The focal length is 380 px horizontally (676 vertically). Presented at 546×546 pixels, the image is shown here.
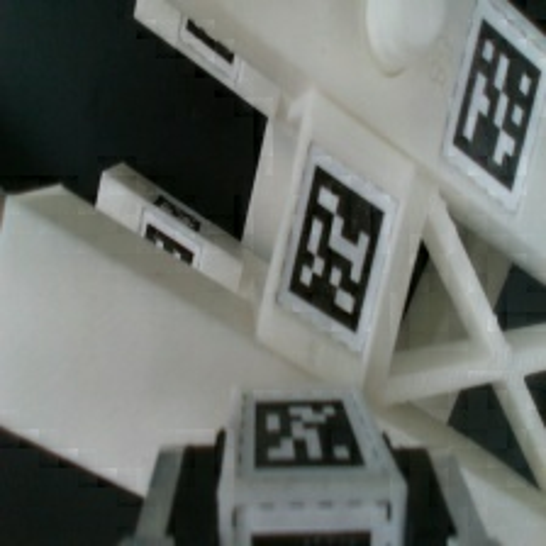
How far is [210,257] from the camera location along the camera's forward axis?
0.16 metres

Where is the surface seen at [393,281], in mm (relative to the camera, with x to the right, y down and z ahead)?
(33, 2, 110)

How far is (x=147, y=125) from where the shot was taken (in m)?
0.18

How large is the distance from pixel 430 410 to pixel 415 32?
0.13 meters

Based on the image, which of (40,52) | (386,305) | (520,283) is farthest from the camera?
(520,283)

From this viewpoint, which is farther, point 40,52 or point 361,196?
point 40,52

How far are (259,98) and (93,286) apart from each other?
9.2 cm

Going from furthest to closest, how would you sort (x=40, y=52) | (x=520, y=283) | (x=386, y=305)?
(x=520, y=283) → (x=40, y=52) → (x=386, y=305)

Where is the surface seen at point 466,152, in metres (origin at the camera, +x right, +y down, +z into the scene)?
(0.050, -0.017, 0.102)

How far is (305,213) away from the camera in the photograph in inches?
3.85

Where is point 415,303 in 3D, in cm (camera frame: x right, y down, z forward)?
(7.4, 1.1, 20.6)

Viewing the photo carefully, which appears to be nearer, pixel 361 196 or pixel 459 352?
pixel 361 196

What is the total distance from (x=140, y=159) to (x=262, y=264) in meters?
0.07

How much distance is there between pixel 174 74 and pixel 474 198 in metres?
0.14

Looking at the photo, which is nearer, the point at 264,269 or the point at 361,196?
the point at 361,196

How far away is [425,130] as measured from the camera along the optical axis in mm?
100

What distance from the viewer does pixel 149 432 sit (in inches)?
3.74

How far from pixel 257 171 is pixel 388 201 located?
0.335ft

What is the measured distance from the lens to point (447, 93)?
100 millimetres

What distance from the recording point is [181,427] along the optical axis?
0.10 m

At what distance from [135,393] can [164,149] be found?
0.11 metres

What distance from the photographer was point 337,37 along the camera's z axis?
9.3cm

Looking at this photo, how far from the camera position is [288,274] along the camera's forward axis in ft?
0.32
